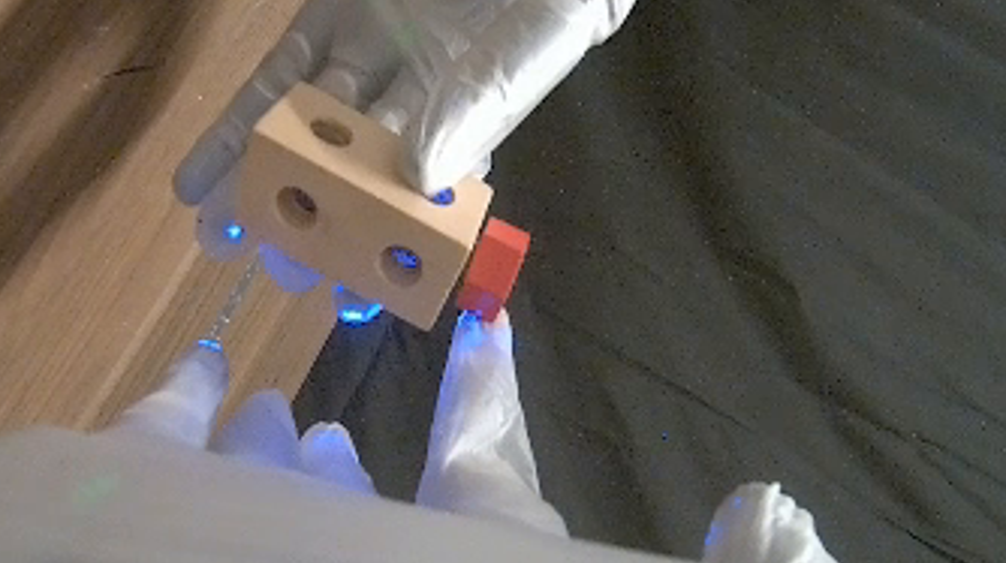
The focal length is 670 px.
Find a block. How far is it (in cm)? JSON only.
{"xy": [305, 155], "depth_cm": 18.3}
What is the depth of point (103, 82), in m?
0.26
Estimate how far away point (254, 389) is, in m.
0.57
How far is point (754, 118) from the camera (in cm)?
83.2
